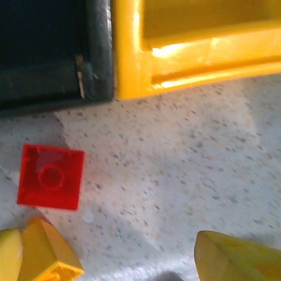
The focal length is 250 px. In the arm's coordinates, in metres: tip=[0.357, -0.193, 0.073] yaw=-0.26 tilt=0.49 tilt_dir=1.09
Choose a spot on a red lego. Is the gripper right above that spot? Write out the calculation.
Red lego: pixel (50, 176)
Going straight down, the gripper lands at: (97, 208)
Gap right in the image ≈ -0.026 m
Gap up in the image ≈ 0.022 m
Image right, in the arm's axes = (cos(yaw), sin(yaw)) = (cos(-0.26), sin(-0.26)) = (0.966, -0.257)
Image up, in the arm's axes = (-sin(yaw), cos(yaw)) = (0.257, 0.966)
Move = gap right · image right + gap up · image up = -0.026 · (0.966, -0.257) + 0.022 · (0.257, 0.966) = (-0.019, 0.028) m
Target = tip + move = (0.357, -0.193) + (-0.019, 0.028) = (0.338, -0.165) m
Distance to move = √((-0.019)² + 0.028²) = 0.034 m
Lined up (within 0.02 m)? 0.034 ≥ 0.02, so no
